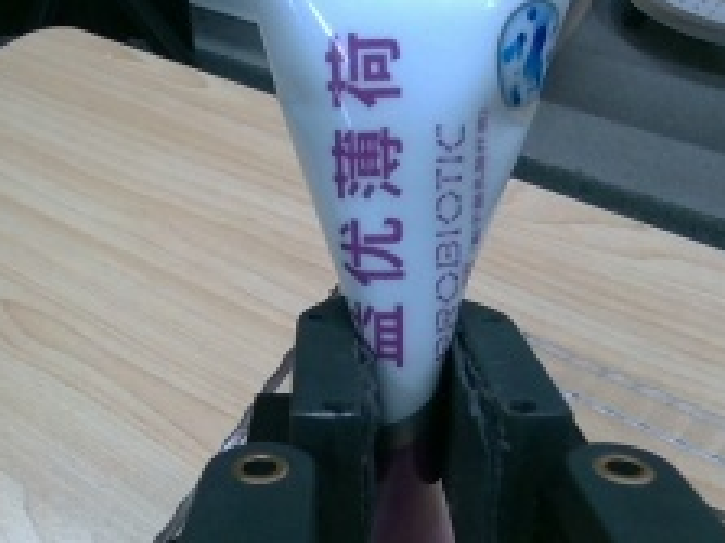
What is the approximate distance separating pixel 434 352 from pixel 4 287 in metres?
0.25

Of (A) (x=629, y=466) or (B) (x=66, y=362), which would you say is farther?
(B) (x=66, y=362)

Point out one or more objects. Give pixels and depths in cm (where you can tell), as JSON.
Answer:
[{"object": "clear plastic container", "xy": [687, 443]}, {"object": "white sachet", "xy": [411, 118], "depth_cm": 7.4}]

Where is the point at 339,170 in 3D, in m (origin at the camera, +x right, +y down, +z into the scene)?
(-0.003, -0.011, 0.078)

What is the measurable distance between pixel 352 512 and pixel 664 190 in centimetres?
133.3

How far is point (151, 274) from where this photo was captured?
29.1 cm

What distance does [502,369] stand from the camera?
8.4 centimetres

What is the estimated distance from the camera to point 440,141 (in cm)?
7.6

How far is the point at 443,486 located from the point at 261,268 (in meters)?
0.21

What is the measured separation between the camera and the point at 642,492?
6.7 centimetres

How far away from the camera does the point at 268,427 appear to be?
85mm

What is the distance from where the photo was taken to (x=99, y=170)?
0.34 metres

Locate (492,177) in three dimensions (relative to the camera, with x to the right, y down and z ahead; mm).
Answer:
(14, -10, 80)

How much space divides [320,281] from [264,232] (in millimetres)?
38

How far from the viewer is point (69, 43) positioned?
0.42 metres

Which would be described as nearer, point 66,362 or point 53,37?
point 66,362

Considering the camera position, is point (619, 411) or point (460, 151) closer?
point (460, 151)

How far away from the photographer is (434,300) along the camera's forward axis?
0.09 metres
